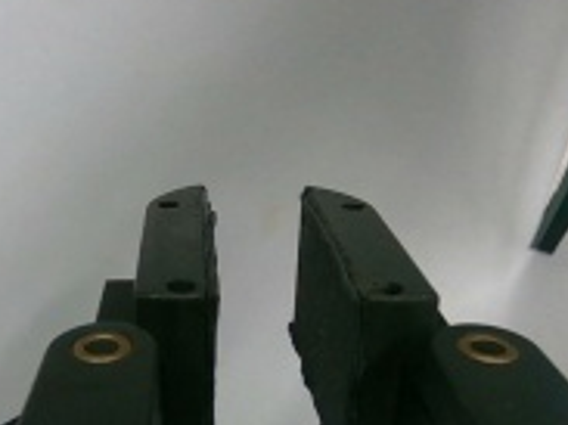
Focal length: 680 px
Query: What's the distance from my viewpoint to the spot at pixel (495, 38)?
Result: 21.3 centimetres.
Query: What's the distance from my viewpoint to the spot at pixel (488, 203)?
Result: 18.6 centimetres.
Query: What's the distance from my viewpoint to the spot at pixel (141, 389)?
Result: 6.9 centimetres.
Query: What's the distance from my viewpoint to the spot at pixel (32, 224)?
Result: 16.2 centimetres.
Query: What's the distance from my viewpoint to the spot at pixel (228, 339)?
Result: 15.7 centimetres.
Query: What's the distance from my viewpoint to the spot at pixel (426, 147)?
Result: 19.1 centimetres.
